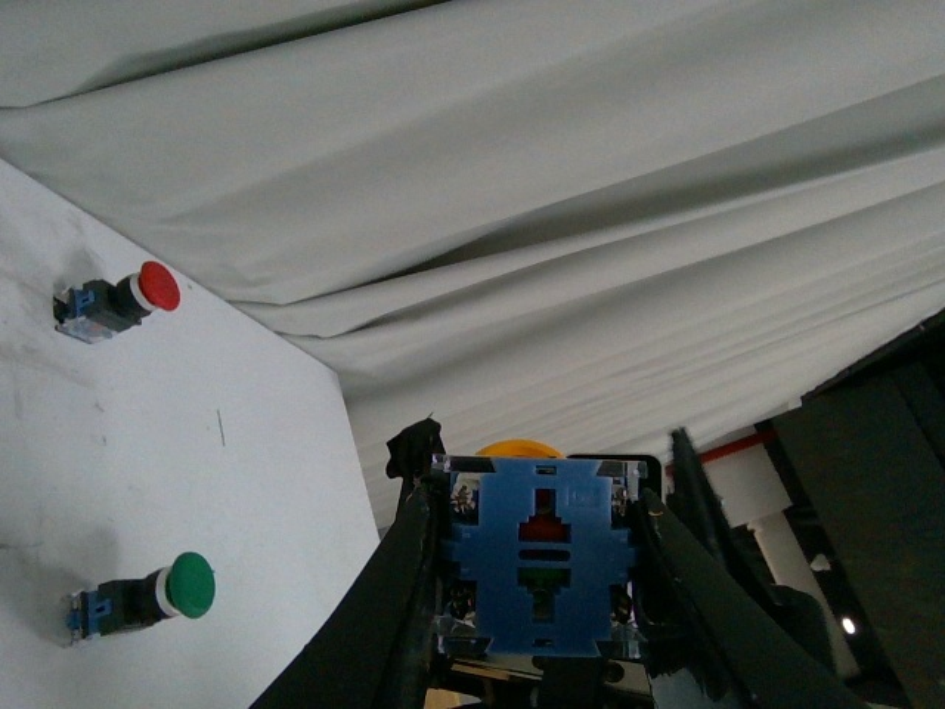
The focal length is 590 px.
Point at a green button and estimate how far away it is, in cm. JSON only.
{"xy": [192, 587], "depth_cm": 34.7}
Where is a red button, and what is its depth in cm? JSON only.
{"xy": [158, 287], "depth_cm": 41.8}
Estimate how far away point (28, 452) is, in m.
0.355
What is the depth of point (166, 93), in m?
0.375
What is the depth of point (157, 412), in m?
0.487
